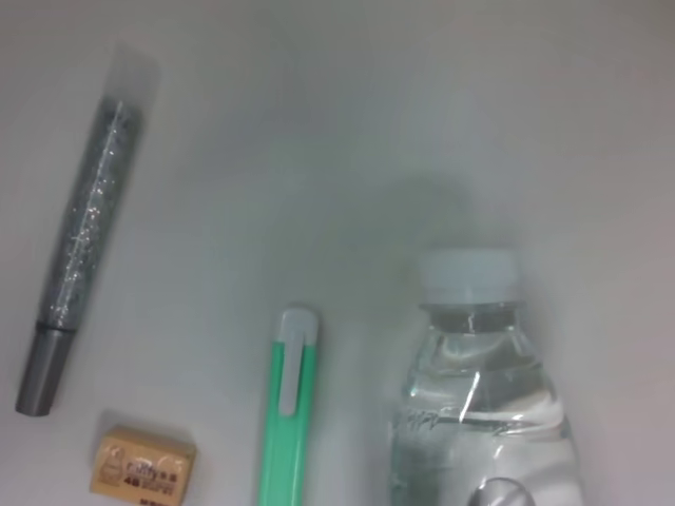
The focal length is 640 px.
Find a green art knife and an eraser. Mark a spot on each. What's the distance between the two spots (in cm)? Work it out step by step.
Green art knife: at (284, 416), depth ~ 22.8 cm
Eraser: at (141, 462), depth ~ 22.7 cm
Offset in the image plane ~ 5.2 cm
Depth offset = 22.8 - 22.7 = 0.1 cm
Straight-line distance = sqrt(offset in the image plane**2 + depth offset**2) = sqrt(5.2**2 + 0.1**2) = 5.2 cm
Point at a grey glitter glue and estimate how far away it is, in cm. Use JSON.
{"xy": [78, 238], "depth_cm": 22.6}
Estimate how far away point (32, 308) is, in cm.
23.5
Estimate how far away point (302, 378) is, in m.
0.227
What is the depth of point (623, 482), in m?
0.233
